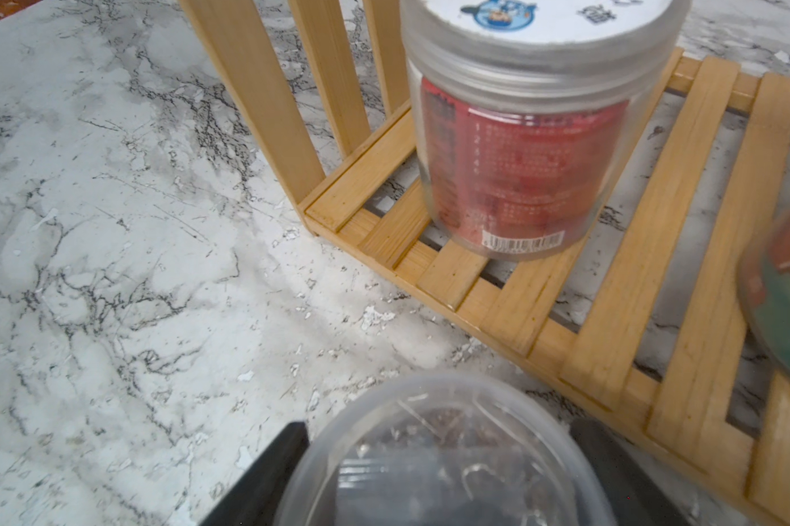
the jar located at <544, 9> left/right from fingers - right by 28 mm
TCP advance needed to reach the jar located at <544, 9> - 51 mm
